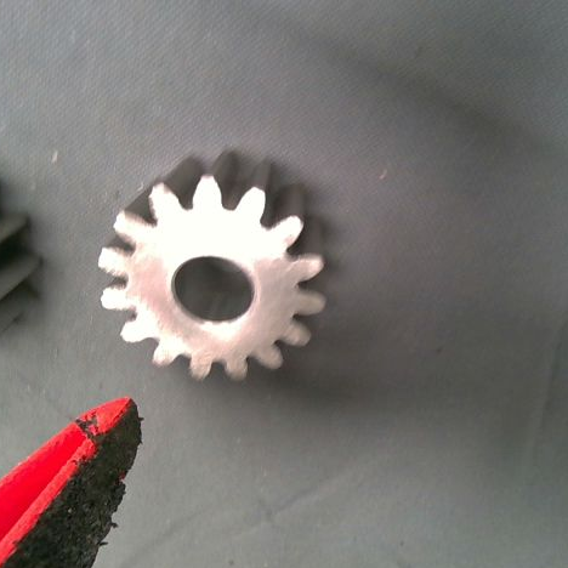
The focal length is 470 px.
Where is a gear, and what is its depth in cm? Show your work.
Pixel: (182, 236)
Endpoints: (134, 250), (314, 313)
Span in pixels = sqrt((314 - 134)**2 + (313 - 250)**2) = 191 px
True span ~ 3.6 cm
Depth = focal length * true span / span in pixels = 470 * 3.6 / 191 = 8.9 cm
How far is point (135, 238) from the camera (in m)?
0.084
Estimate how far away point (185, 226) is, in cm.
8.3
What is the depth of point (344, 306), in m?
0.121
